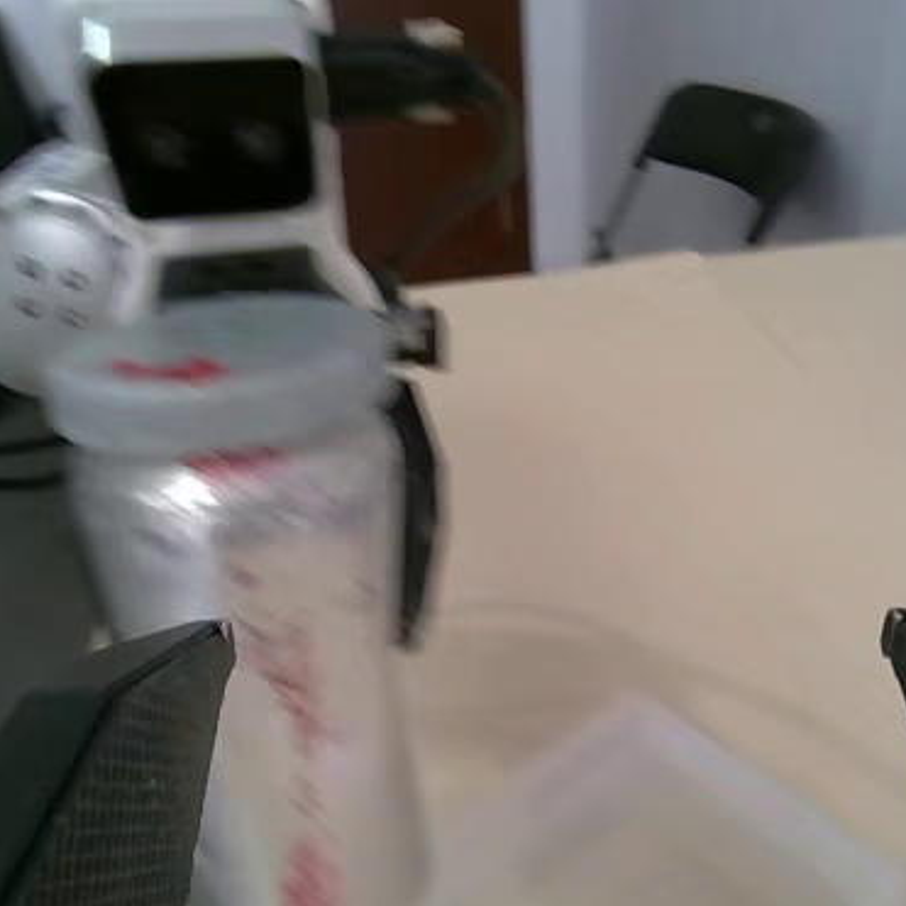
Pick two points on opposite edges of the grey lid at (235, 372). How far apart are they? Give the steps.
Actual span ≈ 4.9 cm
Edge pixels: (44, 389), (387, 359)
Span in the image = √((387 - 44)² + (389 - 359)²) = 344 px
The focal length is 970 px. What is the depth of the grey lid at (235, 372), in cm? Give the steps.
Distance from the camera = focal length · actual span / span in the image = 970 · 4.9 / 344 = 13.8 cm
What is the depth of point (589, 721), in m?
0.349
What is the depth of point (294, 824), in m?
0.153
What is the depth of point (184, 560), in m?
0.134
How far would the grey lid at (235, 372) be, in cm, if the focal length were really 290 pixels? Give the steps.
Distance from the camera = focal length · actual span / span in the image = 290 · 4.9 / 344 = 4.1 cm
